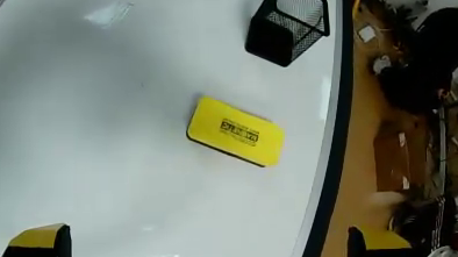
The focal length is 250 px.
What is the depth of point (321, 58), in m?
0.37
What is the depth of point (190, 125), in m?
0.26
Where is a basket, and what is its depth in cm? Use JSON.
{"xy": [290, 22], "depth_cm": 26.1}
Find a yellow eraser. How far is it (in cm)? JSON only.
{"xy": [220, 127], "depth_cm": 26.9}
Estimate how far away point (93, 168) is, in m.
0.25
